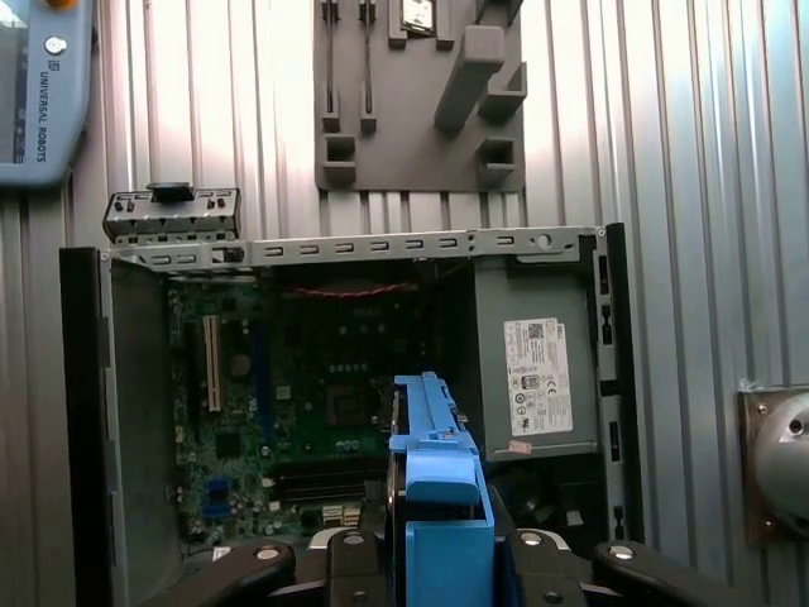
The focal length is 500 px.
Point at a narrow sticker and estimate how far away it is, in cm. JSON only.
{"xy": [535, 342], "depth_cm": 34.1}
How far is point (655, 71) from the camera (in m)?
0.527
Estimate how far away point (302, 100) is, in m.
0.492
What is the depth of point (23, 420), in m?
0.459
